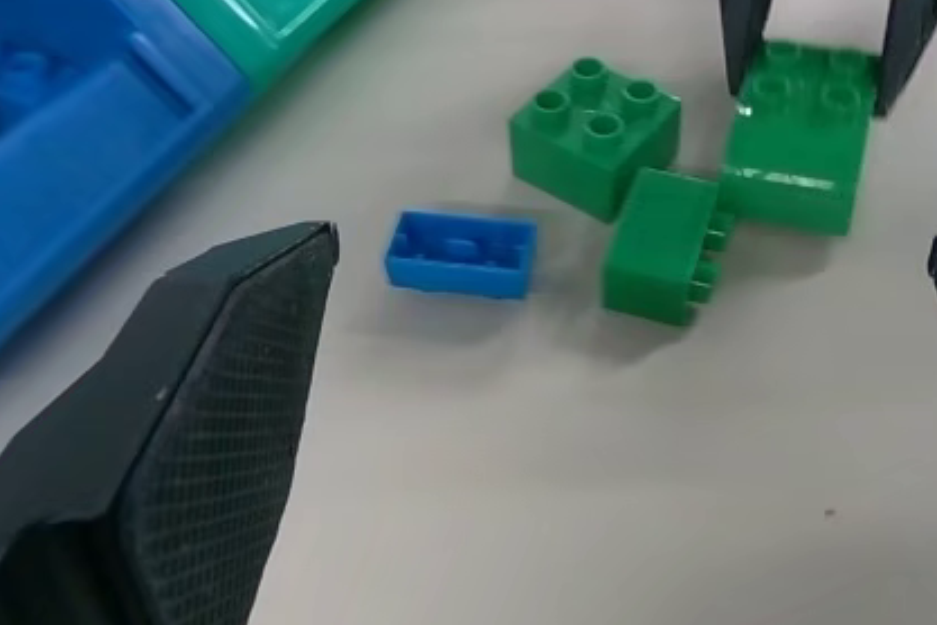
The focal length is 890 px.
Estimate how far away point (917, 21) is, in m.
0.221
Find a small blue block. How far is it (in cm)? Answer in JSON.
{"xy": [441, 255], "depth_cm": 20.7}
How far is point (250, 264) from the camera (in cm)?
8.1
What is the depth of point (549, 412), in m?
0.185
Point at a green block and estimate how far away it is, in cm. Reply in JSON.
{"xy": [596, 127], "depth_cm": 22.1}
